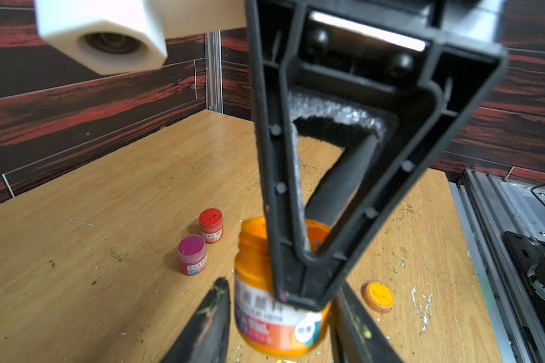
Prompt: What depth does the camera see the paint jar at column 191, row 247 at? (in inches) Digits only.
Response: 12

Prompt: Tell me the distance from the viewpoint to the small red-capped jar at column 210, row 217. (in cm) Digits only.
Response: 34

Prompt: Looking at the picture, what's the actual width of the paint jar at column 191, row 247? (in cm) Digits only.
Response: 3

